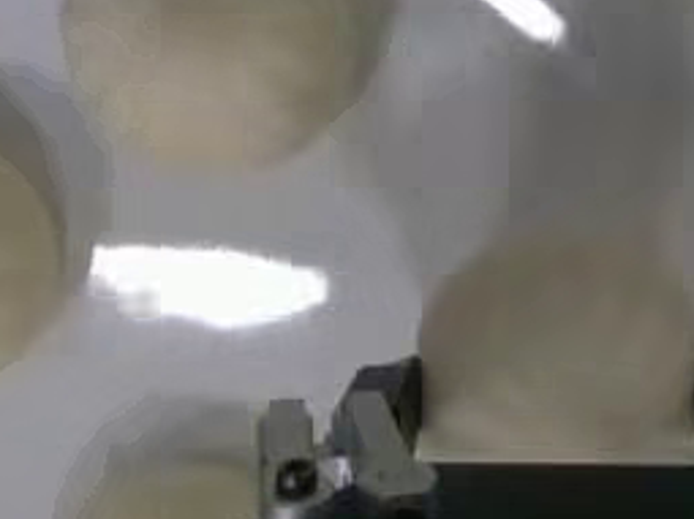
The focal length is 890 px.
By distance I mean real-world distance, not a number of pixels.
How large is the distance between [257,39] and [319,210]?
0.067 metres

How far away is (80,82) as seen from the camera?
0.838 feet

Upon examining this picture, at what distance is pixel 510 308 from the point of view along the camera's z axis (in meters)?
0.228

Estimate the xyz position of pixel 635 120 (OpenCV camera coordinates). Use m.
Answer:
(0.086, -0.041, 0.255)

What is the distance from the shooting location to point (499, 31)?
259mm

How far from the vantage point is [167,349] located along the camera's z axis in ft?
0.973

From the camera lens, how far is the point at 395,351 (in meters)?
0.290

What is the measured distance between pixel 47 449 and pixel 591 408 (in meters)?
0.174

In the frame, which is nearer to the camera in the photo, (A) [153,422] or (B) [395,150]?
(B) [395,150]

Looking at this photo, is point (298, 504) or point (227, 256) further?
point (227, 256)

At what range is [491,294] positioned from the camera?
9.07 inches

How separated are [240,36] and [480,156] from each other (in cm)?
8.4

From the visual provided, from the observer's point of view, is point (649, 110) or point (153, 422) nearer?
point (649, 110)

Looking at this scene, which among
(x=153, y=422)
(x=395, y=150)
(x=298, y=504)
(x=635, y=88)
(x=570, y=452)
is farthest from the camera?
(x=153, y=422)

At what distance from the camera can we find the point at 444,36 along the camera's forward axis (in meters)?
0.264

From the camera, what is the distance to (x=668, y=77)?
0.800 ft

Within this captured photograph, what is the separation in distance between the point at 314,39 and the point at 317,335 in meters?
0.096

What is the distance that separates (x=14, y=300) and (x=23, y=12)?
0.083m

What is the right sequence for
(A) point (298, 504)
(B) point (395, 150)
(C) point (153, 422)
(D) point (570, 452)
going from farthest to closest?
(C) point (153, 422), (B) point (395, 150), (D) point (570, 452), (A) point (298, 504)

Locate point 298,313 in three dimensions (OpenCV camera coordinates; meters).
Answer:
(-0.014, 0.016, 0.291)

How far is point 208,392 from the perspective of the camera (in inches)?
11.73

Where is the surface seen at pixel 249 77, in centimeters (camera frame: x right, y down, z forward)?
(-2.5, -4.8, 23.7)

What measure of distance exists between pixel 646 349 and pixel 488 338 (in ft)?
0.133
